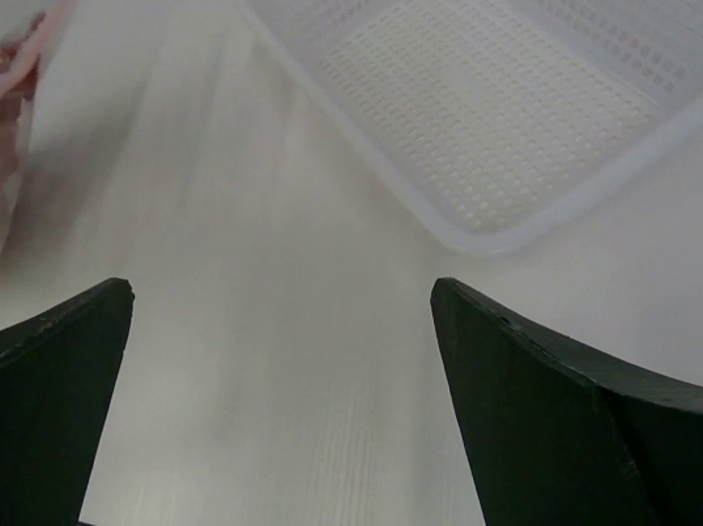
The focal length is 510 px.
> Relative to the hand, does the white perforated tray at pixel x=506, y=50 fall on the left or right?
right
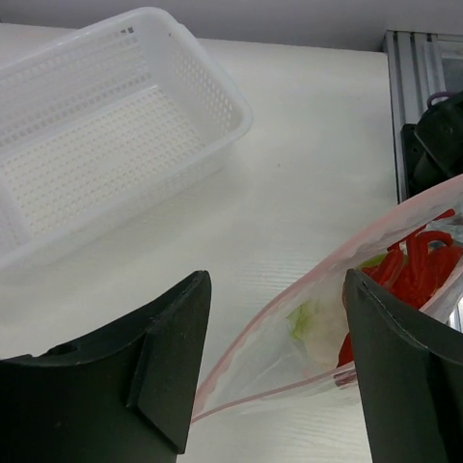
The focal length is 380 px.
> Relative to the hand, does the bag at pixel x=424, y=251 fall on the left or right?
right
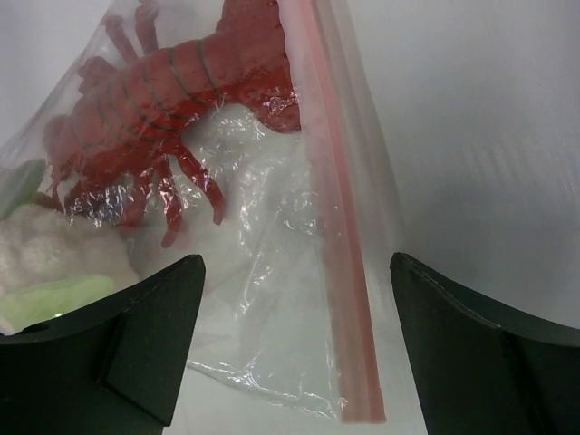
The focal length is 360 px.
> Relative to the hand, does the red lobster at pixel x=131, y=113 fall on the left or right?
left
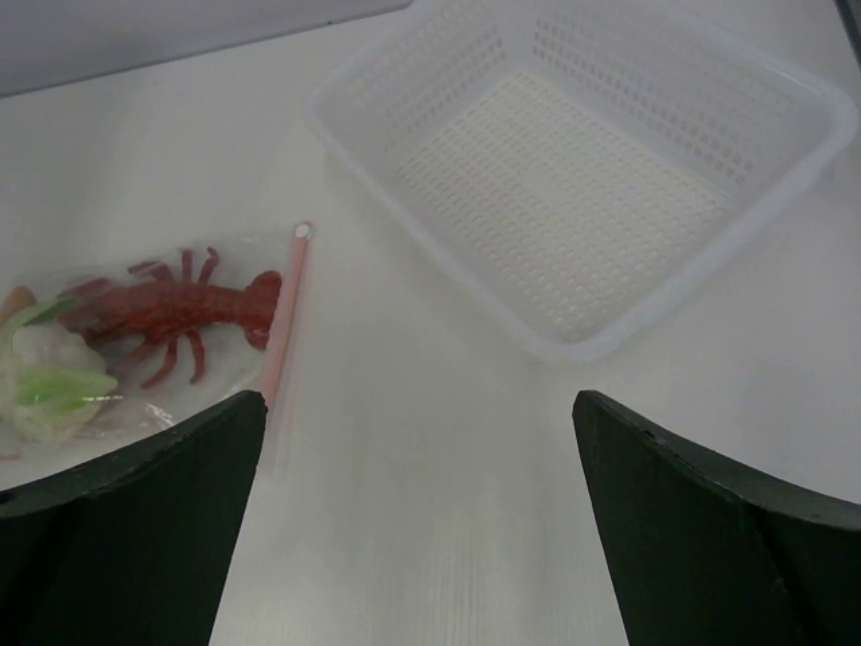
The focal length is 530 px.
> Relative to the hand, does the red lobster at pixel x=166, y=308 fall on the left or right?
left
